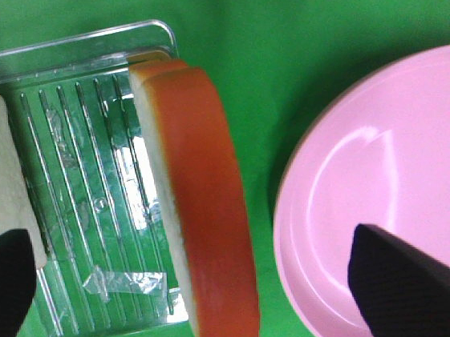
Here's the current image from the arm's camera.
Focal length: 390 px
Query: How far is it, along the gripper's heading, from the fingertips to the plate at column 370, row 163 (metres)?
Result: 0.124 metres from the fingertips.
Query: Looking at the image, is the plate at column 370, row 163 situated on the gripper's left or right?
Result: right
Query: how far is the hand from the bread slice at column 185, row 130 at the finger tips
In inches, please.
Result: It measures 1.6 inches.
